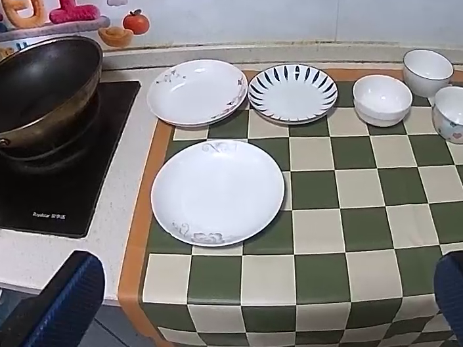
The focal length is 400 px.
**Calculate the distance from the plain white bowl near (379, 96) to the pan near (22, 106).
1) 43.0 centimeters
2) 72.3 centimeters**
2

**Would a 7 centimeters slot accommodate the plain white bowl near (379, 96) widthwise?
1) No
2) Yes**
1

**At what distance from the camera does the plain white bowl near (379, 96) appear?
1) 74.7 centimeters
2) 47.8 centimeters
3) 116.9 centimeters
4) 30.5 centimeters**
1

